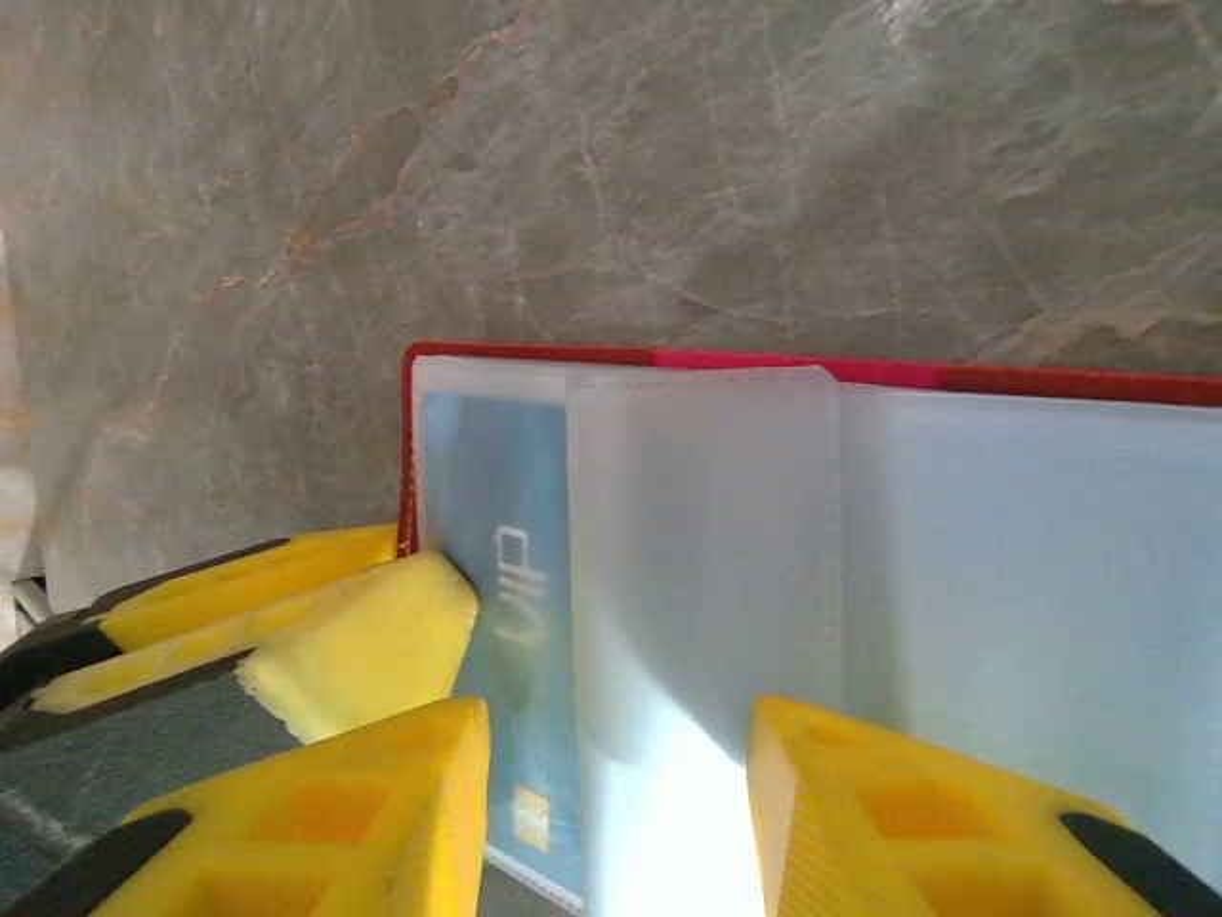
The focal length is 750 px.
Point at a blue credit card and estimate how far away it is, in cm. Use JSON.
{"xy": [489, 453], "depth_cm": 12.7}
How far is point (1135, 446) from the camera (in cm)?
7.1
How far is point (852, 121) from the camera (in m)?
0.091
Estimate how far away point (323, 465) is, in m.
0.190
